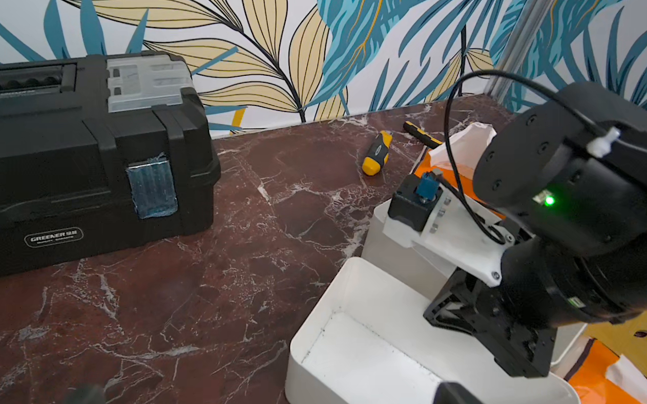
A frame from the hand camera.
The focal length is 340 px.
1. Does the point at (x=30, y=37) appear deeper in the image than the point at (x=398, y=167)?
Nope
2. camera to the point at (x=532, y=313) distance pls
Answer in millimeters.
About 262 mm
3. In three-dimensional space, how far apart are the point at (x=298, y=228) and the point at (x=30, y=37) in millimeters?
About 464 mm
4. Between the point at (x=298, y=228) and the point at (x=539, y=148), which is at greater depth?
The point at (x=298, y=228)
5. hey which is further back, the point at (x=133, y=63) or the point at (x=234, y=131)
The point at (x=234, y=131)
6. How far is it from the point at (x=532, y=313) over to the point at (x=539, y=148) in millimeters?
About 121 mm
